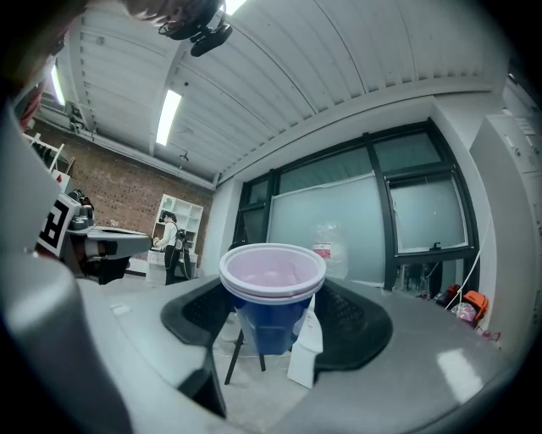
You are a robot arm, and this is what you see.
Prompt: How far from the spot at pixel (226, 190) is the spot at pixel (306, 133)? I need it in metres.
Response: About 2.10 m apart.

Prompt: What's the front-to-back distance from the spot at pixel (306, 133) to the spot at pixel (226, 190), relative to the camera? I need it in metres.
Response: The spot at pixel (226, 190) is 1.31 m farther back.

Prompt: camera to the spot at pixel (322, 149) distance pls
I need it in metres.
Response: The depth is 1.73 m.

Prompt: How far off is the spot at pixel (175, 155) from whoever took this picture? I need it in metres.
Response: Its depth is about 2.31 m.

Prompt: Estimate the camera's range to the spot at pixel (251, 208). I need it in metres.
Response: About 2.46 m.

